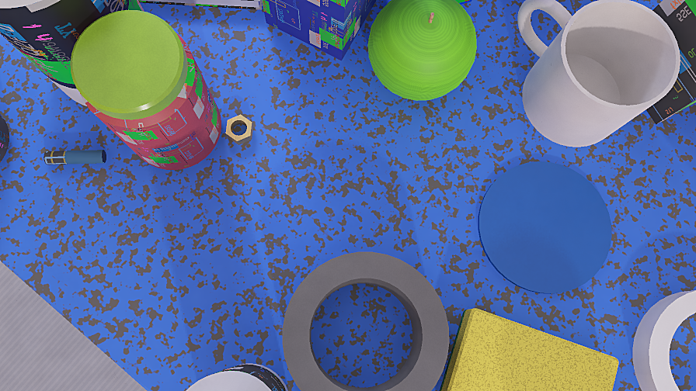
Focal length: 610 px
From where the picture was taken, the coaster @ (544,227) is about 473mm away.
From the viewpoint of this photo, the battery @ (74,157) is 466mm away.
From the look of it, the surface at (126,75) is 360mm from the camera.
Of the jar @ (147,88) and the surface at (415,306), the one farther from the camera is the surface at (415,306).
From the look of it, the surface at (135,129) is 376mm from the camera.
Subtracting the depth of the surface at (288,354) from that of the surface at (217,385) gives -67mm.
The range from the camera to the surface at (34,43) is 375mm.
